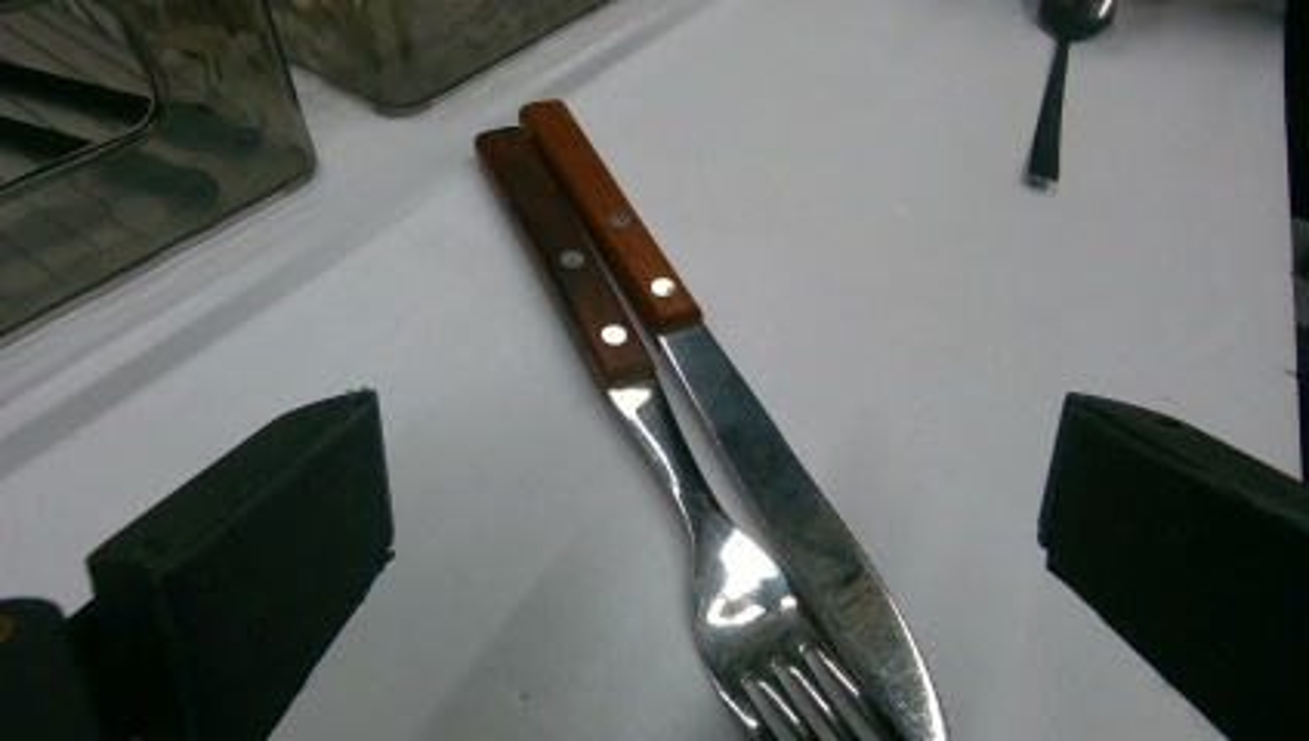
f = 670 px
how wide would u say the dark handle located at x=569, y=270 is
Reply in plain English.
Probably around 1.4 cm.
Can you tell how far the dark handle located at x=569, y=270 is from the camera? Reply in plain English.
About 16.6 cm from the camera.
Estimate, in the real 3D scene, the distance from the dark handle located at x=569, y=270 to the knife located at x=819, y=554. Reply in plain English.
They're about 8.8 cm apart.
